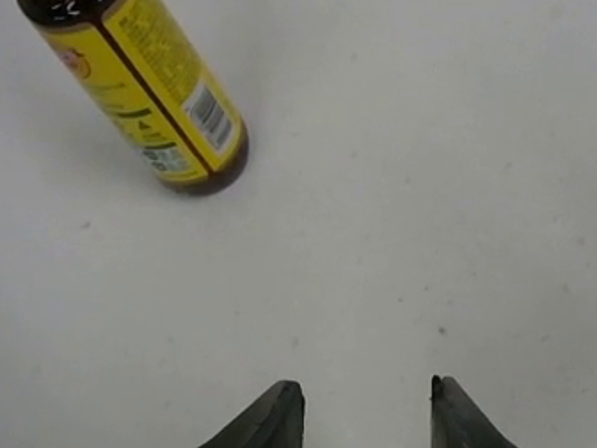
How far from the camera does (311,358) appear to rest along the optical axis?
26.3 centimetres

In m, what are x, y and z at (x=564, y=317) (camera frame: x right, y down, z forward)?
(0.096, 0.033, 0.243)

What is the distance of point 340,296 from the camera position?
0.889 feet

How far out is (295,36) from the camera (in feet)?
1.103

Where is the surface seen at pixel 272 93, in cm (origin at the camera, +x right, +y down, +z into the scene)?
(-1.0, -5.7, 32.5)

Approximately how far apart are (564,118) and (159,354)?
187 mm

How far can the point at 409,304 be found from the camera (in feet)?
0.858

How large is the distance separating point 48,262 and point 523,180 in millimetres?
202

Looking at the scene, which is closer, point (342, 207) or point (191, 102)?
point (191, 102)

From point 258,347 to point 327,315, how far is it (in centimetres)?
2.9

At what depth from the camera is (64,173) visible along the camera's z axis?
1.102ft

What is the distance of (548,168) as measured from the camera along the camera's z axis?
0.271 meters

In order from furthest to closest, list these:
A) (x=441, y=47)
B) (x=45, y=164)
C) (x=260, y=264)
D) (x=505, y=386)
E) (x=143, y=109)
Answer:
(x=45, y=164) > (x=441, y=47) > (x=260, y=264) > (x=143, y=109) > (x=505, y=386)

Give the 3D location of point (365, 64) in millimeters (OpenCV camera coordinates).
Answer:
(30, -70, 318)

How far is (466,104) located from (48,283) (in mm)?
191

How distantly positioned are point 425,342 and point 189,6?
0.683 ft

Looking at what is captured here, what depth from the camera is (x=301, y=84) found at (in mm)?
323

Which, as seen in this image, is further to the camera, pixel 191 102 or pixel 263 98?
pixel 263 98

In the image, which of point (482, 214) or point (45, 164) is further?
point (45, 164)

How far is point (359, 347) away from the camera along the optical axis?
25.9 centimetres

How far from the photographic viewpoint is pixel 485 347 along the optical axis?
246 mm

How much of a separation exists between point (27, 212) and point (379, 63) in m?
0.170

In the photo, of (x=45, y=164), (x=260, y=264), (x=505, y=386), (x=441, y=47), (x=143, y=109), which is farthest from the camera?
(x=45, y=164)
